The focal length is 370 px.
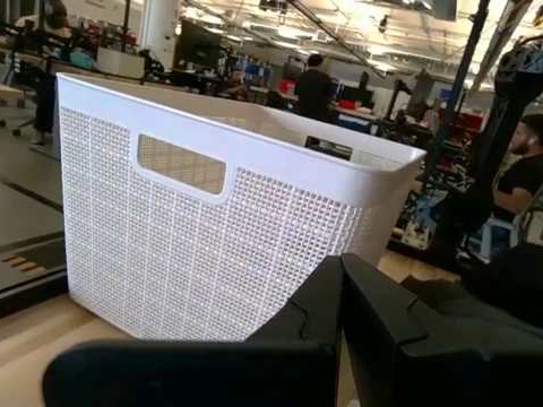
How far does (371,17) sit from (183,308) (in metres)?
5.62

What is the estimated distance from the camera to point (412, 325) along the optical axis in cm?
6.1

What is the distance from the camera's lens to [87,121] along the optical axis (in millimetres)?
309

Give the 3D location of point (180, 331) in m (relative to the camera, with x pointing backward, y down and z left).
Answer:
(-0.322, 0.111, 0.078)

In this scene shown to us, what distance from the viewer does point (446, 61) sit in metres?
4.82

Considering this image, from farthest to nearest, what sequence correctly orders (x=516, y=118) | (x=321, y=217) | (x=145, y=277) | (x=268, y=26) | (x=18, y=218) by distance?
(x=268, y=26)
(x=18, y=218)
(x=516, y=118)
(x=145, y=277)
(x=321, y=217)

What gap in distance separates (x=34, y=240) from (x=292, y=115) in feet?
6.89

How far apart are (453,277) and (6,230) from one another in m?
2.42

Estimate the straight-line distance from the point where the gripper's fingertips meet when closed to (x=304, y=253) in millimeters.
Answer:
140

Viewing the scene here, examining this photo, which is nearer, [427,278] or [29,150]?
[427,278]

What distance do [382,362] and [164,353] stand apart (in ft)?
0.15

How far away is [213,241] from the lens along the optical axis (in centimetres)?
28.1

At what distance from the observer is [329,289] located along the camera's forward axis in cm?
7.8

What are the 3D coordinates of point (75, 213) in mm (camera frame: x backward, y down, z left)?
(-346, 9, 177)

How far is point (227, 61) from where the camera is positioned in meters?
5.03

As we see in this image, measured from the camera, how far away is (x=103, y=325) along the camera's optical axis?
363 millimetres

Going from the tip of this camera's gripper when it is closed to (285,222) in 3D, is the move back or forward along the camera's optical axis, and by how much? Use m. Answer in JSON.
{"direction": "forward", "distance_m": 0.140}

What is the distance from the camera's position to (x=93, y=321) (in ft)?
1.19

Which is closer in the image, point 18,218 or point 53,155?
point 18,218

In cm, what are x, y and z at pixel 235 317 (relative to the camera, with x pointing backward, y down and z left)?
(-28.9, 8.9, 2.7)

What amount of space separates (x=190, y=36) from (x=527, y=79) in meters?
4.97

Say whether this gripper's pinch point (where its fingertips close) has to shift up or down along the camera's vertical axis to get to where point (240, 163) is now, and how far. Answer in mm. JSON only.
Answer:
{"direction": "up", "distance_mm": 47}

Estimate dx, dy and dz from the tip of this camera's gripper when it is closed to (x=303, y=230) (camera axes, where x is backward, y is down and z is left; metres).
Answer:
(-0.135, -0.002, -0.002)

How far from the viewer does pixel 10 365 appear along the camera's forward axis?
0.30 m

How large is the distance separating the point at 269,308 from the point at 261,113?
1.409 feet

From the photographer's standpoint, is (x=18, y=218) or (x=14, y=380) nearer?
(x=14, y=380)

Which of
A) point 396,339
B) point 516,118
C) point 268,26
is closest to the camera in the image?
point 396,339
